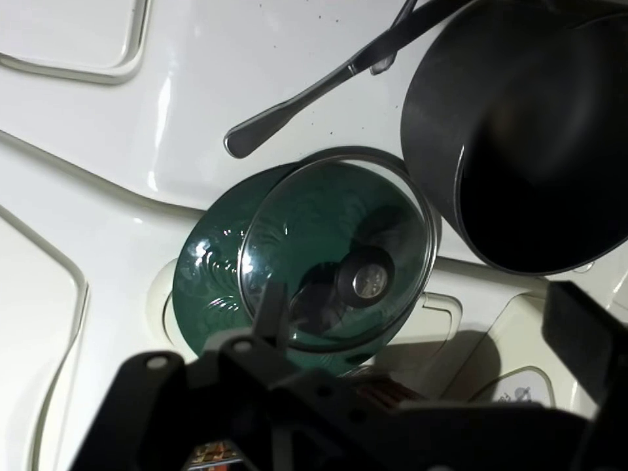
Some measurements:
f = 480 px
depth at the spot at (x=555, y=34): 261 mm.
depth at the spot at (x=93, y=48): 343 mm.
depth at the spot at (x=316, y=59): 350 mm.
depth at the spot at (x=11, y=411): 523 mm.
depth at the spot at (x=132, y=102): 354 mm.
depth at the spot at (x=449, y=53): 332 mm.
